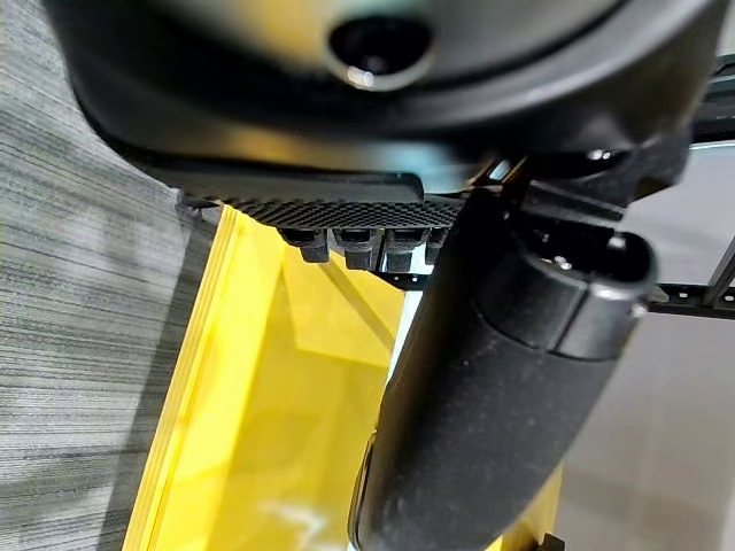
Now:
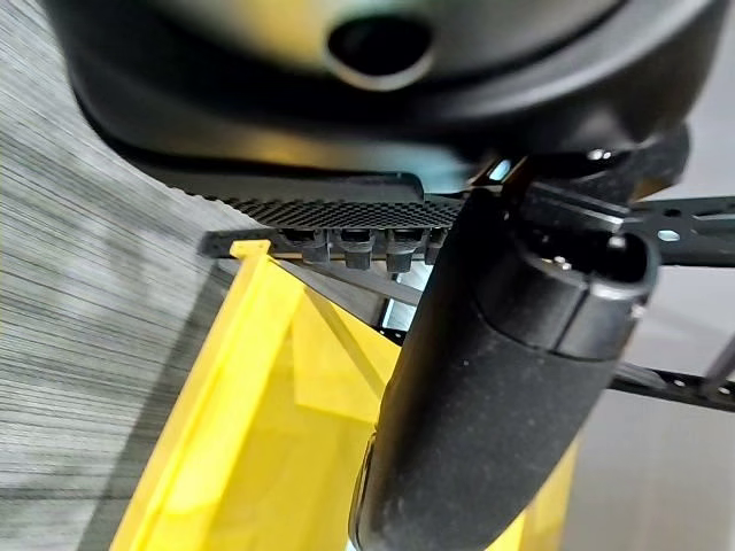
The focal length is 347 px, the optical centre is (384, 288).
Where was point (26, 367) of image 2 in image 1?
[28, 333]
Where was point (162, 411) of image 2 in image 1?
[168, 367]
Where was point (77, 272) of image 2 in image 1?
[60, 235]
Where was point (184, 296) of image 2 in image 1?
[172, 252]
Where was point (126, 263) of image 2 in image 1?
[108, 222]
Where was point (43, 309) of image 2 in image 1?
[32, 275]
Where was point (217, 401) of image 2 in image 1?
[218, 350]
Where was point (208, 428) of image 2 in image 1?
[213, 376]
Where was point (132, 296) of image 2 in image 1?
[121, 256]
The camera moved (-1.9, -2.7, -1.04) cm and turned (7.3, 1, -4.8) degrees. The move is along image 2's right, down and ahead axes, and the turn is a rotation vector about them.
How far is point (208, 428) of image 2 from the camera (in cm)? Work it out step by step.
Match in image 1: (213, 376)
Lens distortion: small
Corrected for the turn = (213, 376) rotated by (-7.3, -1, 4.8) degrees = (189, 410)
Shift in x = 189 - 208 = -19 px
Pixels from centre = 189 - 384 = -195 px
Depth = (focal length * move right - pixels from centre * move ahead) / shift = (347 * (-1.9) - (-195) * (-1.04)) / (-19) = (-659.3 - 202.8) / (-19) = -862.1 / (-19) = 45.4 cm
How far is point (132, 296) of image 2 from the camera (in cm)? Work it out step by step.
Match in image 1: (121, 256)
Lens distortion: small
Corrected for the turn = (121, 256) rotated by (-7.3, -1, 4.8) degrees = (115, 278)
Shift in y = 278 - 296 = -18 px
Pixels from centre = 278 - 288 = -10 px
Depth = (focal length * move down - pixels from centre * move ahead) / shift = (347 * (-2.7) - (-10) * (-1.04)) / (-18) = (-936.9 - 10.4) / (-18) = -947.3 / (-18) = 52.6 cm
